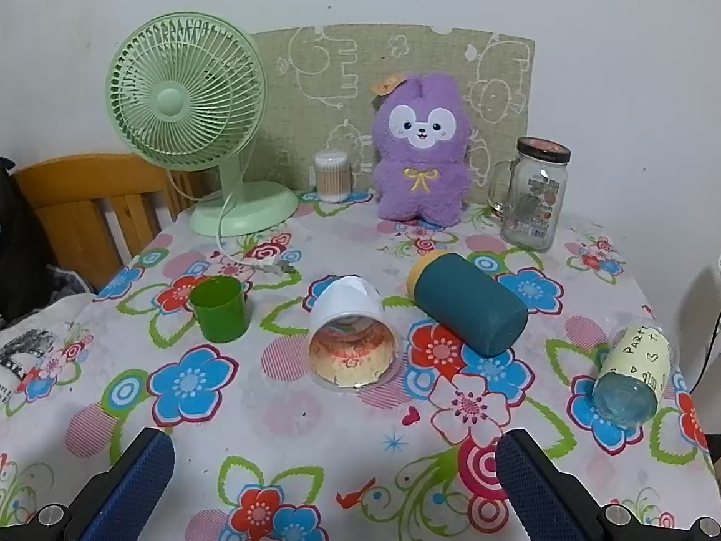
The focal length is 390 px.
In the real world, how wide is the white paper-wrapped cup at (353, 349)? Close to 6.7 cm.
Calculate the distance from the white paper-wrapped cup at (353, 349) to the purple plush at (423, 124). roughly 33.4 cm
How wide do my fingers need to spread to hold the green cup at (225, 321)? 4.7 cm or so.
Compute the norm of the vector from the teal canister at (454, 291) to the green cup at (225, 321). Roughly 20.9 cm in a straight line.
